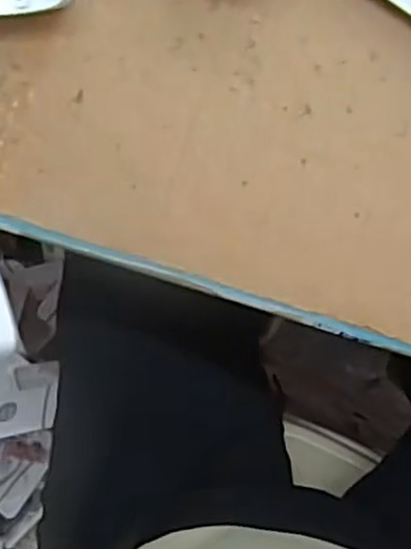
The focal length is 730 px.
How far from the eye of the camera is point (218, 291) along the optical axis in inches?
14.69

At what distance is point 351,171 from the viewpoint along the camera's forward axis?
0.37m

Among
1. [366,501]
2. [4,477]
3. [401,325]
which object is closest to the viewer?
[401,325]

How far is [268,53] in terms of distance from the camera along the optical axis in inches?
15.18

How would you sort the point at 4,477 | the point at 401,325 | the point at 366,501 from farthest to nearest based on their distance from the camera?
the point at 4,477, the point at 366,501, the point at 401,325

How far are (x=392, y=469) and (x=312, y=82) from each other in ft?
1.09

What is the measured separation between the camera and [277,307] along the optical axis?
0.37m

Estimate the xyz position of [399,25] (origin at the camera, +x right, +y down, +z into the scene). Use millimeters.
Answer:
(101, -130, 379)

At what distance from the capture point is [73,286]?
22.28 inches

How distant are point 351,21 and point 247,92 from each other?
6.6 centimetres

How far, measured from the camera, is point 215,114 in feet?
1.26

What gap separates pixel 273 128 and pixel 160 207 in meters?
0.07

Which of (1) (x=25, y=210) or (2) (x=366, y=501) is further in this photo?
(2) (x=366, y=501)

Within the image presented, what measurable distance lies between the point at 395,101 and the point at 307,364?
0.73m

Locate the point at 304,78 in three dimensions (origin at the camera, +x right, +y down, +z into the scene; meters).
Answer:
(0.052, -0.102, 0.382)

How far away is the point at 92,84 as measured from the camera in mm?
391

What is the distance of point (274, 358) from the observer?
107.4 centimetres

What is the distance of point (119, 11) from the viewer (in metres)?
0.40

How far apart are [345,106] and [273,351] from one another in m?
0.72

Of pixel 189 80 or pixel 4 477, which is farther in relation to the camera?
pixel 4 477

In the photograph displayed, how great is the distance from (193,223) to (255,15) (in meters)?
0.12

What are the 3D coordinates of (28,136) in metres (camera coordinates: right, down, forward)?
(-0.091, -0.072, 0.389)
